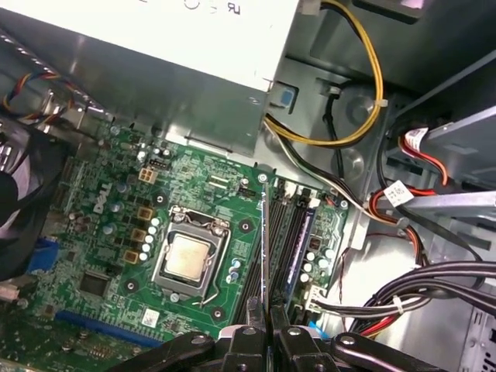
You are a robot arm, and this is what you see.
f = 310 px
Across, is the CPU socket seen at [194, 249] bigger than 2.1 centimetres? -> yes
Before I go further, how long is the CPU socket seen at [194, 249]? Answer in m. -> 0.071 metres
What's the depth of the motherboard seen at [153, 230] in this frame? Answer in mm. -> 248 millimetres
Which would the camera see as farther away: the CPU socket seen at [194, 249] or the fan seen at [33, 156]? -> the CPU socket
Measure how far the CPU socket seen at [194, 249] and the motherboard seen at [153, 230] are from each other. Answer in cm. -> 3.6 centimetres
